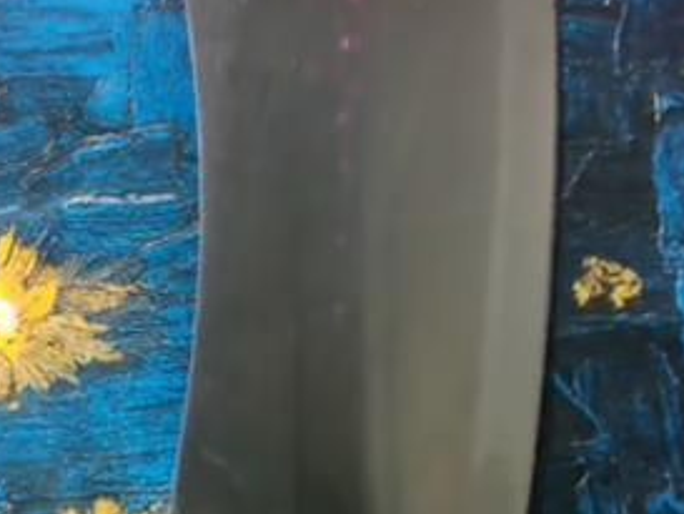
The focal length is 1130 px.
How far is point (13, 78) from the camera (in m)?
0.257
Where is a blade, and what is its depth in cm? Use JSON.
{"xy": [374, 33], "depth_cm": 25.7}
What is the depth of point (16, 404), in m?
0.261
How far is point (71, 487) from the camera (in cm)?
26.3
